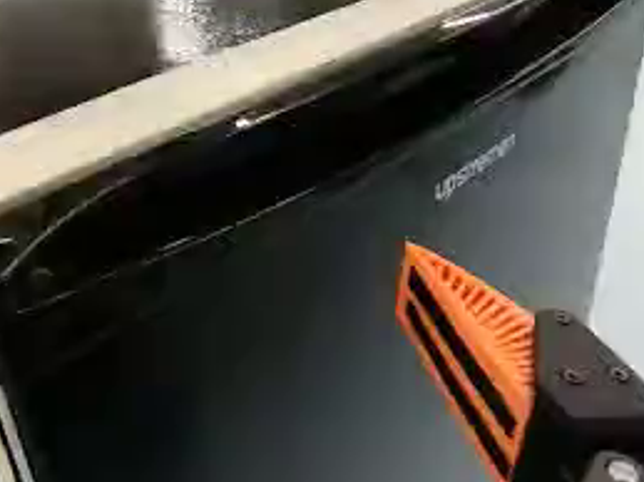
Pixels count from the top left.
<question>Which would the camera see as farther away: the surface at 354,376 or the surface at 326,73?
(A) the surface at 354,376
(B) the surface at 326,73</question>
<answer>A</answer>
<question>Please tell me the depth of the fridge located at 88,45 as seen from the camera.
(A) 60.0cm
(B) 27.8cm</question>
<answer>B</answer>
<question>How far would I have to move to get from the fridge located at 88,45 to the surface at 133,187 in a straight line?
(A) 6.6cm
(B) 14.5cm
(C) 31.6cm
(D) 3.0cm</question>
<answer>B</answer>
